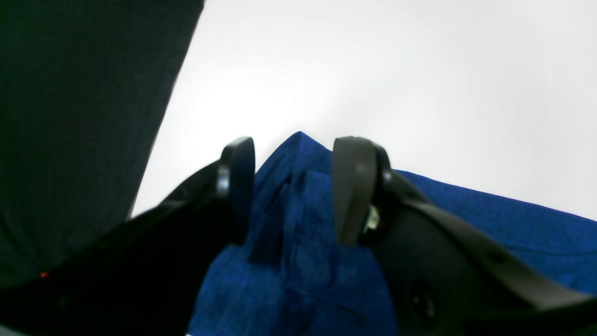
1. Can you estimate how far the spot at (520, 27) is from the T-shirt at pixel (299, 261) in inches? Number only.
11
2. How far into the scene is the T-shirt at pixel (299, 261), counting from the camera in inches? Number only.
7
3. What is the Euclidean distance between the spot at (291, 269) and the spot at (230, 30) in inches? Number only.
7
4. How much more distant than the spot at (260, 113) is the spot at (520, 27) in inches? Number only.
1
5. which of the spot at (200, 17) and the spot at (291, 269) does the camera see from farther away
spot at (200, 17)
